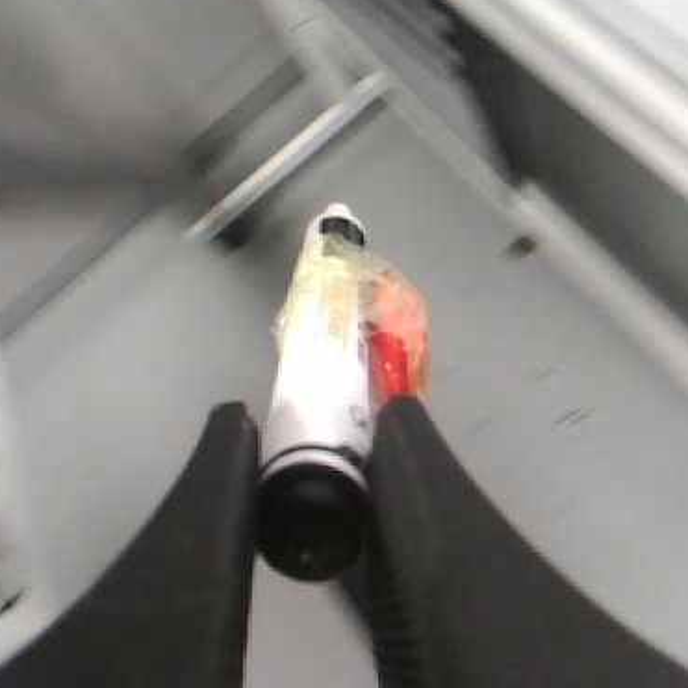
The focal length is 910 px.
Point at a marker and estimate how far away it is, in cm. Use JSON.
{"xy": [310, 512], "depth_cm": 9.9}
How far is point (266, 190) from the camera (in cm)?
133.4
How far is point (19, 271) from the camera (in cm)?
132.0
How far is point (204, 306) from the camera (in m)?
1.339
